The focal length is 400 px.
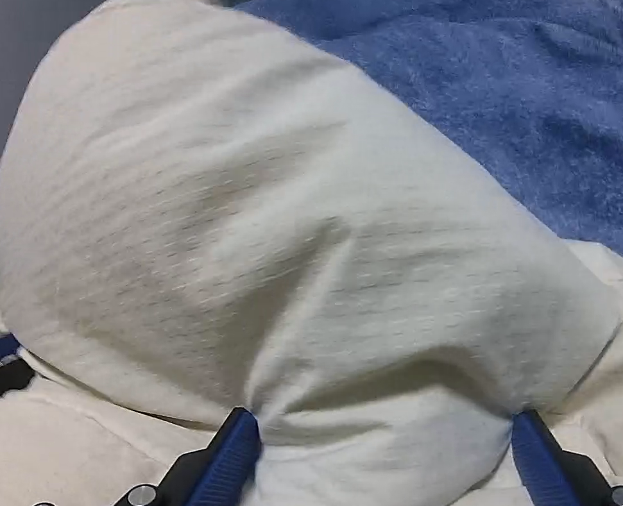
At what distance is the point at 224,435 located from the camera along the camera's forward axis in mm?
93

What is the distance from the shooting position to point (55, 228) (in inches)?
4.21

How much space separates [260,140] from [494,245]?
0.063m

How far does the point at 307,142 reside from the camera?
9.8cm

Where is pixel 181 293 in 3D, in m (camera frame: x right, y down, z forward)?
(-0.033, 0.009, 0.097)

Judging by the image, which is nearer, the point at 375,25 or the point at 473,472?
the point at 473,472

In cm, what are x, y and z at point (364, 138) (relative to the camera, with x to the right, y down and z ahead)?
(1.2, -3.0, 9.8)

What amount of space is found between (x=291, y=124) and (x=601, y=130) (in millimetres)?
212

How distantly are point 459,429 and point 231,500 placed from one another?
6.1cm

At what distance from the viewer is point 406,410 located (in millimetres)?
89

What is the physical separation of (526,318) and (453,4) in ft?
1.513

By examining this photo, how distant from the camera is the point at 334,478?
0.086 metres

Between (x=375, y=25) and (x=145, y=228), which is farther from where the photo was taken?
(x=375, y=25)

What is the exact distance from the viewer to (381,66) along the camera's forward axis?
1.082 ft

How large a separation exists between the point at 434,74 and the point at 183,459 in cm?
33.4

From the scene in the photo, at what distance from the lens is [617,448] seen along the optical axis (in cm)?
7.6

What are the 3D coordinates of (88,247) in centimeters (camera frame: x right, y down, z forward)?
(-6.6, -0.4, 10.4)

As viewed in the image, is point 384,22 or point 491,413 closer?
point 491,413

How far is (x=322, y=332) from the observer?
0.090 meters

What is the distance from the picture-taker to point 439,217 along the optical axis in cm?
8.9

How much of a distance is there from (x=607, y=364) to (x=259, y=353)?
102 mm
